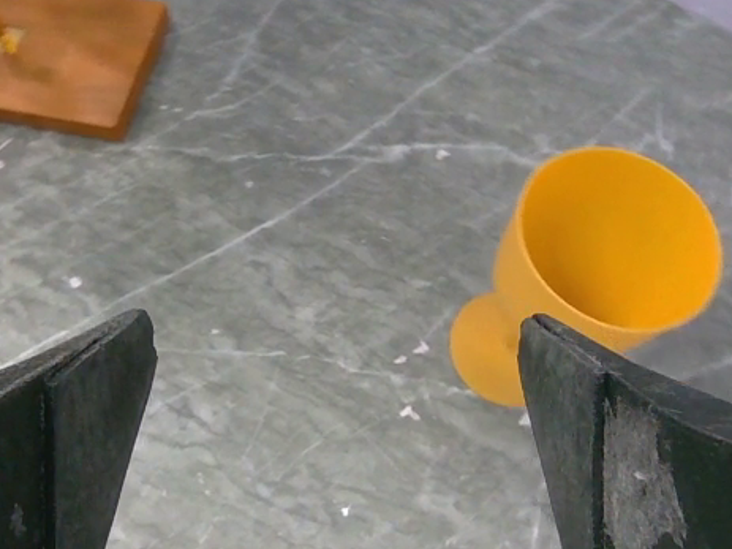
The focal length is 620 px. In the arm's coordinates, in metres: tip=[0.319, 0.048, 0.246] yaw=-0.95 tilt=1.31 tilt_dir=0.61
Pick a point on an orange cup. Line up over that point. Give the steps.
Orange cup: at (609, 247)
Spot straight below the gripper: (335, 448)
Error right in the picture ≈ 0.132 m
Error up in the picture ≈ 0.083 m
Picture right, in the arm's axes = (cos(yaw), sin(yaw)) = (cos(-0.95), sin(-0.95)) = (0.582, -0.813)
Picture up, in the arm's axes = (-sin(yaw), cos(yaw)) = (0.813, 0.582)
Move = error right × picture right + error up × picture up = 0.132 × (0.582, -0.813) + 0.083 × (0.813, 0.582) = (0.144, -0.059) m
Goal = tip + move = (0.319, 0.048) + (0.144, -0.059) = (0.463, -0.011) m
Length of the move = √(0.144² + (-0.059)²) = 0.156 m
Already lined up (within 0.02 m)? 0.156 ≥ 0.02, so no
